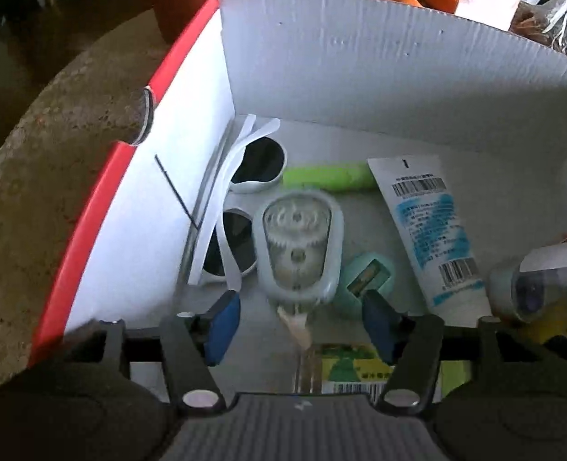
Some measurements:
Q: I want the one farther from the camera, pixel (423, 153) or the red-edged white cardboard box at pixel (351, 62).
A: Pixel (423, 153)
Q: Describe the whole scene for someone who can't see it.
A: The camera looks down into a white box with a red edge that holds an assortment of small items. Among them are a grey bristled object, a green cylinder, a white and blue item with barcodes, and a white-handled pair of dark ovals. Two dark gripper fingers with blue tips reach in from the bottom of the view.
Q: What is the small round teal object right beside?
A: It is right beside the grey, rounded object with a ring of bristle-like tips.
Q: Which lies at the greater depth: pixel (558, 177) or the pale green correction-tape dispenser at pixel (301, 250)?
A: Pixel (558, 177)
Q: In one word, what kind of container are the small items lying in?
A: Box
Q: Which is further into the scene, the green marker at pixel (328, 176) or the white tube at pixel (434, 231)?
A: The green marker
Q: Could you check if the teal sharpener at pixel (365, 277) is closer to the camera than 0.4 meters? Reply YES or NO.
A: YES
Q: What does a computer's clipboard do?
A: It temporarily holds data you have copied or cut so that you can paste it elsewhere.
